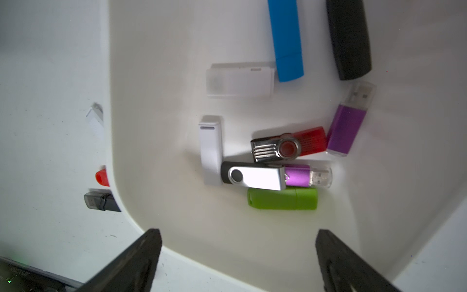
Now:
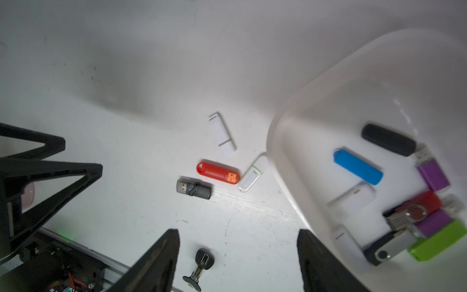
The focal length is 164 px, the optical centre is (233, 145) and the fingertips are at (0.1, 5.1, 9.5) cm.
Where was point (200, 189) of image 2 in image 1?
[109, 202]
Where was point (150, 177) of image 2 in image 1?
[61, 195]
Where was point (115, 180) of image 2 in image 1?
[34, 203]
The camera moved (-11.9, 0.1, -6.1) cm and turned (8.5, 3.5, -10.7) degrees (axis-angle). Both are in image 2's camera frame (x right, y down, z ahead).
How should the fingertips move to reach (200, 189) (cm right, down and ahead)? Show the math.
Same point in image 1: (109, 202)
Lens distortion: small
Corrected for the turn = (109, 202) rotated by (-8.5, -3.5, 10.7) degrees = (73, 206)
Disparity in x = 73 - 200 = -127 px
Pixels from centre = 73 - 233 = -160 px
Depth = (focal length · move right - pixels from centre · move ahead) / disparity = (164 · (-11.9) - (-160) · (-6.1)) / (-127) = (-1951.6 - 976) / (-127) = -2927.6 / (-127) = 23.1 cm
Right of the camera ≈ -4.6 cm
Down from the camera ≈ 5.8 cm
Offset = (right, down, depth) - fingertips = (-4.6, 5.8, 23.1) - (0.1, 5.1, 9.5) = (-4.7, 0.7, 13.6) cm
Is that point where the fingertips would close? no
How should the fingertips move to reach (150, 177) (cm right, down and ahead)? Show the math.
Same point in image 1: (61, 195)
Lens distortion: small
Corrected for the turn = (61, 195) rotated by (-8.5, -3.5, 10.7) degrees = (20, 189)
Disparity in x = 20 - 150 = -130 px
Pixels from centre = 20 - 233 = -213 px
Depth = (focal length · move right - pixels from centre · move ahead) / disparity = (164 · (-11.9) - (-213) · (-6.1)) / (-130) = (-1951.6 - 1299.3) / (-130) = -3250.9 / (-130) = 25.0 cm
Right of the camera ≈ -12.6 cm
Down from the camera ≈ 4.6 cm
Offset = (right, down, depth) - fingertips = (-12.6, 4.6, 25.0) - (0.1, 5.1, 9.5) = (-12.7, -0.5, 15.5) cm
Is that point where the fingertips would close? no
